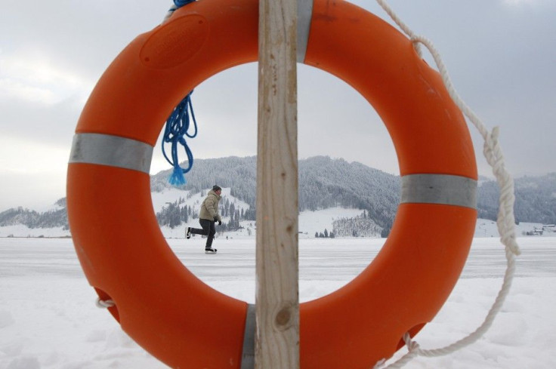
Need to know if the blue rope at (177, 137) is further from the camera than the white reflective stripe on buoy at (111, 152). Yes
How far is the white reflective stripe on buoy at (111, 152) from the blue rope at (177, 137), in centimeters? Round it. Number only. 25
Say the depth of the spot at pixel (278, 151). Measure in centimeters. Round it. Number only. 63
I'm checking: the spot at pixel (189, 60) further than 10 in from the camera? Yes
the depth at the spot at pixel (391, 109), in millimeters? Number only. 836
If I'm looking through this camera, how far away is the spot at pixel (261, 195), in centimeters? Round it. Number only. 63
